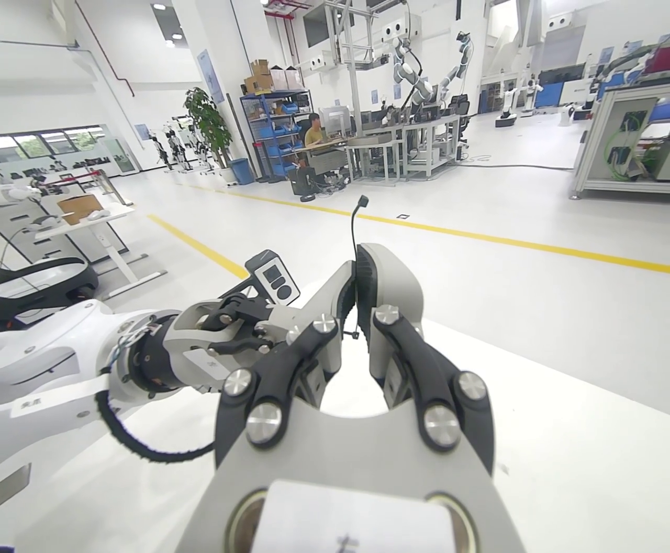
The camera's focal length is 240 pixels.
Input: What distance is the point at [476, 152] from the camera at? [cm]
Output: 465.9 centimetres
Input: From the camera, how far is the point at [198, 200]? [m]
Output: 4.636 metres
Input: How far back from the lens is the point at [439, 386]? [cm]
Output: 6.6 centimetres
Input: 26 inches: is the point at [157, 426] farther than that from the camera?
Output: no
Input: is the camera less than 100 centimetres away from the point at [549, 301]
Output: no
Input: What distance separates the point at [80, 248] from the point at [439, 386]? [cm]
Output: 381.7 centimetres
